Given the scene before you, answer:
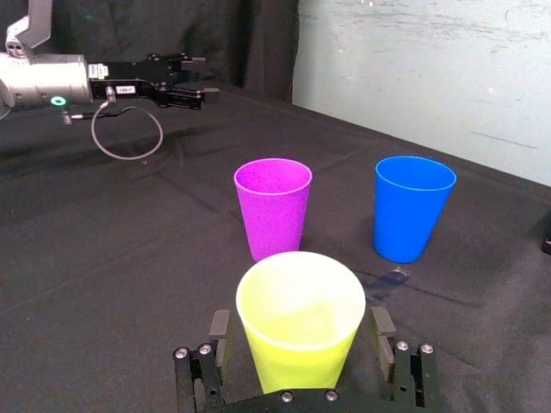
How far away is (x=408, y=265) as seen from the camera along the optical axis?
1.002 ft

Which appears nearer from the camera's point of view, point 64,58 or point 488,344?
point 488,344

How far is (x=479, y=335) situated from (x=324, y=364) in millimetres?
156

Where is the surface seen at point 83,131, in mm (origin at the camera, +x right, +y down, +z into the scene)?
(-348, -145, 601)

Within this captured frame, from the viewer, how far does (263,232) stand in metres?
0.278

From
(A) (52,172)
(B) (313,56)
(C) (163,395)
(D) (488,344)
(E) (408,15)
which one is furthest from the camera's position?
(B) (313,56)

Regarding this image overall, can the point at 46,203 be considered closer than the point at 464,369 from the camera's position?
No

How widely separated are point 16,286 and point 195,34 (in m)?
0.731

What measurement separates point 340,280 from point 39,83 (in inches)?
15.26

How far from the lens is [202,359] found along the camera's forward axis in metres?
0.148

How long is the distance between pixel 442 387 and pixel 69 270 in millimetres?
311

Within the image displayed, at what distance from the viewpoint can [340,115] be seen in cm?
97.6

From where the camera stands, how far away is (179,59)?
18.18 inches

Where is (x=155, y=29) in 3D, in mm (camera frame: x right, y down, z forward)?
(-289, -428, 788)

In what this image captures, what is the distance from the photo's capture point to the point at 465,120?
2.323 ft

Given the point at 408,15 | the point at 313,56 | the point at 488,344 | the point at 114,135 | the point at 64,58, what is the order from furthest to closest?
1. the point at 313,56
2. the point at 408,15
3. the point at 114,135
4. the point at 64,58
5. the point at 488,344

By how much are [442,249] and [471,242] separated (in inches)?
1.37

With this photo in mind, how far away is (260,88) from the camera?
3.069 feet

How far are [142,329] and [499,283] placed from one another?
29.2 cm

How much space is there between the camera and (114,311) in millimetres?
264

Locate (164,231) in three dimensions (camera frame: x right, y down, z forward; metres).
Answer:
(-0.119, 0.020, 0.352)

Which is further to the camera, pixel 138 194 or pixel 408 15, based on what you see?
pixel 408 15

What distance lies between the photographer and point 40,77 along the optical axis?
1.195 ft
